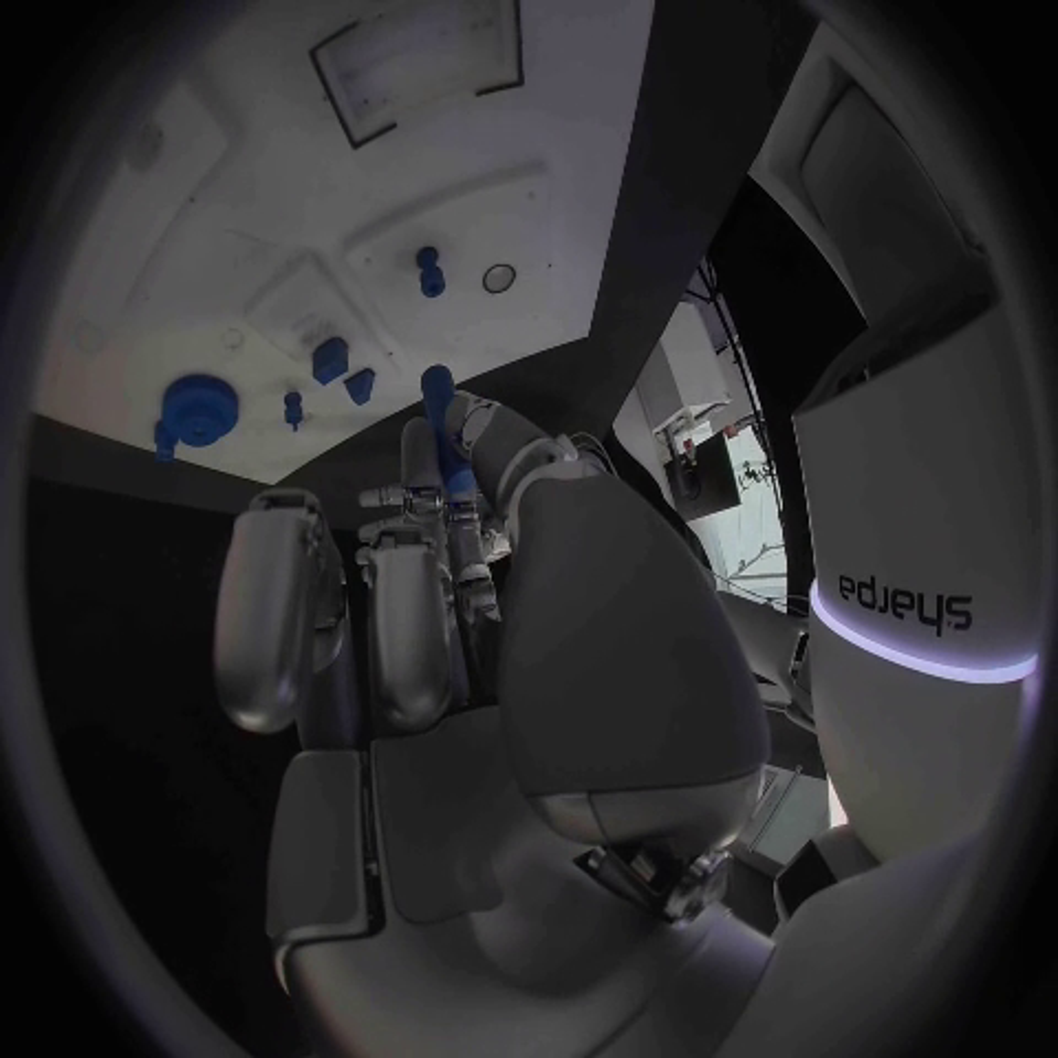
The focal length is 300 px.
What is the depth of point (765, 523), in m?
2.928
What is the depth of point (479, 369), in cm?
26.4
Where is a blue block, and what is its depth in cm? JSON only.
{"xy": [331, 358], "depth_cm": 15.5}
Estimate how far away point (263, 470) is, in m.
0.242
